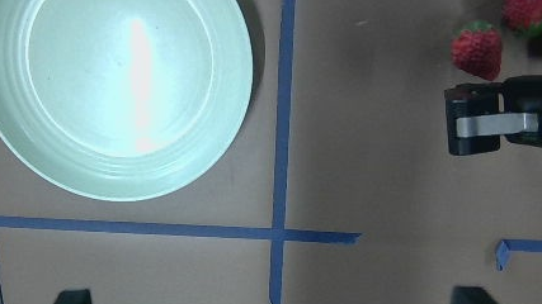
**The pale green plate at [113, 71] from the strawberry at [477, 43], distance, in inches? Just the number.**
9.8

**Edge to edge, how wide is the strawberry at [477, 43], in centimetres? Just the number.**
3.1

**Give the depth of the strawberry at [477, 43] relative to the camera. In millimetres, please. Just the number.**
379

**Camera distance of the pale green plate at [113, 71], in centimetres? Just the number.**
43.3

